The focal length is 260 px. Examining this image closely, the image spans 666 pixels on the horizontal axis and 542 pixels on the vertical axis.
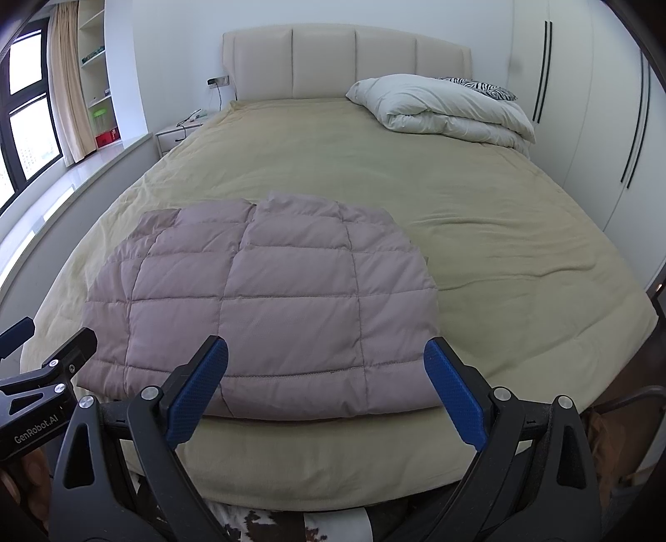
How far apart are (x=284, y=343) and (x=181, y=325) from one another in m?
0.098

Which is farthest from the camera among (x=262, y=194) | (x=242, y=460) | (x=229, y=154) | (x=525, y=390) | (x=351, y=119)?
(x=351, y=119)

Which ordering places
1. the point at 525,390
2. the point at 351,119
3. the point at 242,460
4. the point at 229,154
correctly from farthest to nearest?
the point at 351,119 → the point at 229,154 → the point at 525,390 → the point at 242,460

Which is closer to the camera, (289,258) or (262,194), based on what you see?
(289,258)

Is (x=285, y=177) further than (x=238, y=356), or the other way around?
(x=285, y=177)

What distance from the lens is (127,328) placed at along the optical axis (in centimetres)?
20.1

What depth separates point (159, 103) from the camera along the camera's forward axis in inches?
51.45

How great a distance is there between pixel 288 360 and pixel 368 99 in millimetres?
1277

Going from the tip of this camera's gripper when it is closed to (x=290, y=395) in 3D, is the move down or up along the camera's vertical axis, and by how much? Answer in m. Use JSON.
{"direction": "down", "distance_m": 0.067}

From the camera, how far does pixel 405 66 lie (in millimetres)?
1237

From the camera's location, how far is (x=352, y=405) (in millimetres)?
189

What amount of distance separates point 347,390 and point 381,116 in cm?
101.4

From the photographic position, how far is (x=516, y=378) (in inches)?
9.09

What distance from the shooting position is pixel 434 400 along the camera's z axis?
197 millimetres

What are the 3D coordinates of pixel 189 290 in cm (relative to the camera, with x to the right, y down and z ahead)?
(-13.5, 2.3, 23.1)

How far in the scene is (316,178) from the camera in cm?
57.7

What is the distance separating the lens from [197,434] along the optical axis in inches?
7.22

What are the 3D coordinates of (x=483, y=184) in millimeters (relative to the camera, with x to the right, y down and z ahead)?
(441, -230, 592)

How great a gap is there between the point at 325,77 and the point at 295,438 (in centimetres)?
177.0

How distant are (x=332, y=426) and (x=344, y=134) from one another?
0.883 meters

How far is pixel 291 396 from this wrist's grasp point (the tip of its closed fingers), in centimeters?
9.4

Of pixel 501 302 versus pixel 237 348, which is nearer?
pixel 237 348

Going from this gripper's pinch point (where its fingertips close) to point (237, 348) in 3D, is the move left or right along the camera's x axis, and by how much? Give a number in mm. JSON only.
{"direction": "left", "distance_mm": 75}

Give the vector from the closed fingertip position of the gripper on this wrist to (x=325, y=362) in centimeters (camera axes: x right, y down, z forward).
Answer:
(-0.1, 4.1, 7.2)

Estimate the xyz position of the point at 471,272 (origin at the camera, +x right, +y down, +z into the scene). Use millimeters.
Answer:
(219, 8, 342)

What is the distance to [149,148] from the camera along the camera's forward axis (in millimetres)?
1356

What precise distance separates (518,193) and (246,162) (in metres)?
0.799
